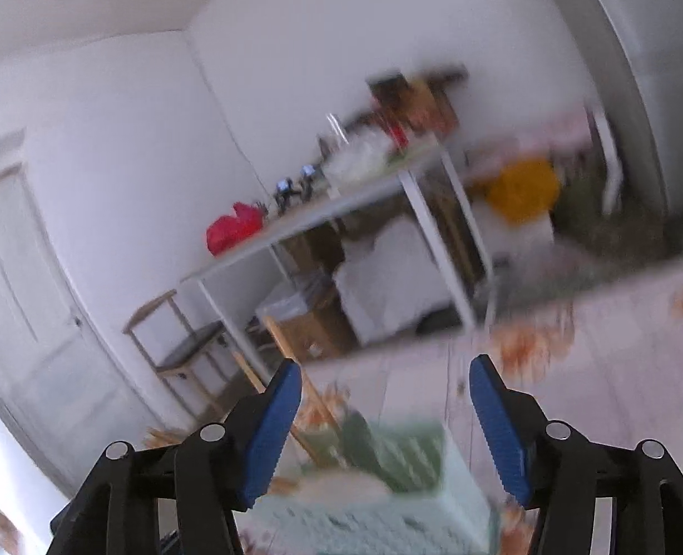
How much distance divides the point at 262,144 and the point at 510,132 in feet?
5.89

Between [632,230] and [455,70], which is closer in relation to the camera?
[632,230]

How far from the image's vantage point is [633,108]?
97.7cm

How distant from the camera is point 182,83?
2.28m

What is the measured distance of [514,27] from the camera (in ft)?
4.54

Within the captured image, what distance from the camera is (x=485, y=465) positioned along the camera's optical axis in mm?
292

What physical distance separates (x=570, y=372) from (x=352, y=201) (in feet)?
2.55

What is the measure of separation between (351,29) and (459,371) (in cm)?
219.2

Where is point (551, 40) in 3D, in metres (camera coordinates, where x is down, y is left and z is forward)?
(-1.373, -1.128, 1.323)

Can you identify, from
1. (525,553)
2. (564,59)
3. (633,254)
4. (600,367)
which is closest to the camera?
(525,553)

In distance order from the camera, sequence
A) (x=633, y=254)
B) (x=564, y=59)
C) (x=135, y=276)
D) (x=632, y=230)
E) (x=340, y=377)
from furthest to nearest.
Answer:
(x=135, y=276)
(x=564, y=59)
(x=632, y=230)
(x=633, y=254)
(x=340, y=377)

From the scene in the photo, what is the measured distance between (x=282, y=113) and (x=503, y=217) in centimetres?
171.2

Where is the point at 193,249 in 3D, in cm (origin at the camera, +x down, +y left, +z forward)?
(-18.6, 101.5, 218.2)

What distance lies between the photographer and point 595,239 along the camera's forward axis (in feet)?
4.47

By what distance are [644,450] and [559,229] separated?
1.77 meters

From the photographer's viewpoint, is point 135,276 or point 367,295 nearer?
point 367,295

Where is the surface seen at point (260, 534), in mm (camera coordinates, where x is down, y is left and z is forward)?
(322, 116, 337)

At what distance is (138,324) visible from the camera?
172.6cm

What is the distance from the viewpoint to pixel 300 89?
2144mm

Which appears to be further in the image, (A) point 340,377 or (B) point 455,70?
(B) point 455,70

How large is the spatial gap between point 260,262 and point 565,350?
92.81 inches

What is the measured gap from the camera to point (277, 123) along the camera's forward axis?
2352mm

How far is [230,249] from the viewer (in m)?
1.34
